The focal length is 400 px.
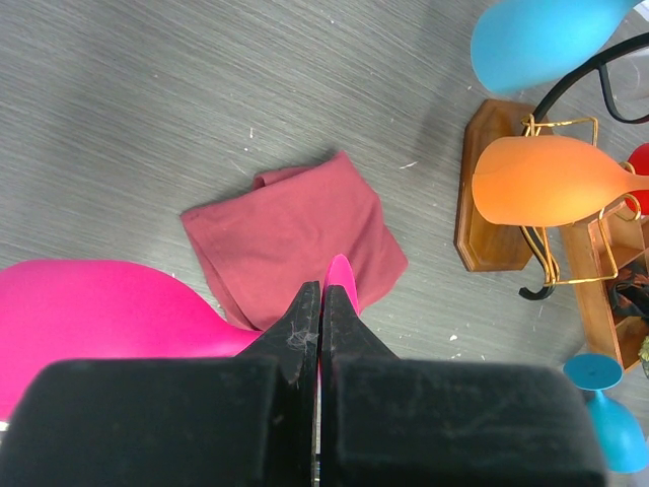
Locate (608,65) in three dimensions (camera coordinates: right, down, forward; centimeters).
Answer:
(39.3, -24.9, 54.3)

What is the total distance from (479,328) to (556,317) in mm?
142

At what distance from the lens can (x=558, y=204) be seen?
1.018ft

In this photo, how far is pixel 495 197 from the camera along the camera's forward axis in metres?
0.35

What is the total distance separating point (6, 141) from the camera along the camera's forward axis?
340 millimetres

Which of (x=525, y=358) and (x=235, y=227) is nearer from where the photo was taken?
(x=235, y=227)

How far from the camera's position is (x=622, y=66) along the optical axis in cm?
55.2

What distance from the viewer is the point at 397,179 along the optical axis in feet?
1.53

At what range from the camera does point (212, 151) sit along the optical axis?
15.55 inches

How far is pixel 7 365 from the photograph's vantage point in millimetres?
153

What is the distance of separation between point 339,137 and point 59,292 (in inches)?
12.92

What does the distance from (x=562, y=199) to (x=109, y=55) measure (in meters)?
0.41

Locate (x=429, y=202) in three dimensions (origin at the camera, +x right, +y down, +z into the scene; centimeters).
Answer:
(12.8, -5.3, 48.6)

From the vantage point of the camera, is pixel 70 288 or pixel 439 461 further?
pixel 70 288

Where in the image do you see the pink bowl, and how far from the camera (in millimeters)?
(90, 320), 163 millimeters

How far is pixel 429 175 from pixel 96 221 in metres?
0.36

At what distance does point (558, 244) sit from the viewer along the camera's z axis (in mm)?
568

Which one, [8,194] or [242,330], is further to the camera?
[8,194]
